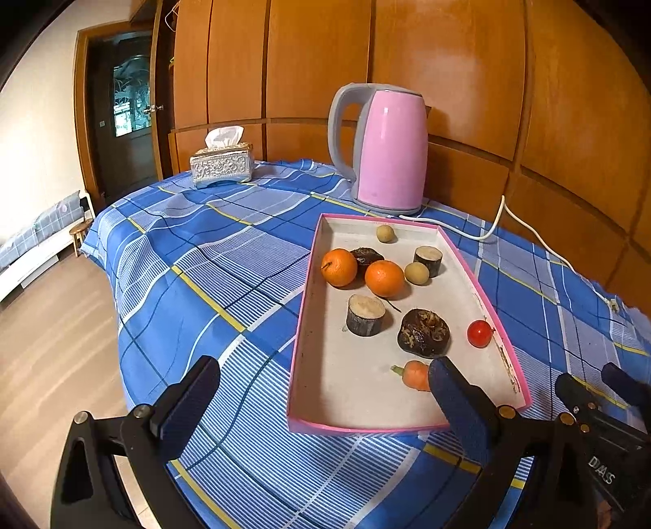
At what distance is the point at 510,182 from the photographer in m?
0.412

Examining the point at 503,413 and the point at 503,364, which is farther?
the point at 503,364

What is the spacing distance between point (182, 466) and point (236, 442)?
0.053 meters

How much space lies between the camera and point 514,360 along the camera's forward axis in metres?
0.159

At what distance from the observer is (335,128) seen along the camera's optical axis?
0.365 metres

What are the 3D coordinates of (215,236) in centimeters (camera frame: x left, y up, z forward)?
(16.7, 7.2, 35.8)

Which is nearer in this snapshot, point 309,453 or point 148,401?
point 309,453

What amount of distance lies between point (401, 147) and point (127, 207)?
2.221ft

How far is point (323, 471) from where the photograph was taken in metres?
0.139

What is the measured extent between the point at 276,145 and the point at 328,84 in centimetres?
28.6

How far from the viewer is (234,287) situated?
26.5cm

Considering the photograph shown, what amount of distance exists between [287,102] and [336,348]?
0.751 meters

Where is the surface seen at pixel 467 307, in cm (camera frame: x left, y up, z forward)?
(-16.0, -2.7, 24.5)

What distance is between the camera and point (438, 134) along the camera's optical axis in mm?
454

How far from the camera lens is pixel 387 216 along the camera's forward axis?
421 mm

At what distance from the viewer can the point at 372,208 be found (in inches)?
17.18

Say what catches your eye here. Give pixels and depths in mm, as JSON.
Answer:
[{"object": "silver tissue box", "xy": [221, 162], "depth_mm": 554}, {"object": "pink-rimmed white tray", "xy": [349, 407], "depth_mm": 164}, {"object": "cherry tomato", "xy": [479, 333], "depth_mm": 196}, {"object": "pink electric kettle", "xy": [387, 150], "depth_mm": 368}, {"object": "small carrot", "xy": [414, 374], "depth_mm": 165}]
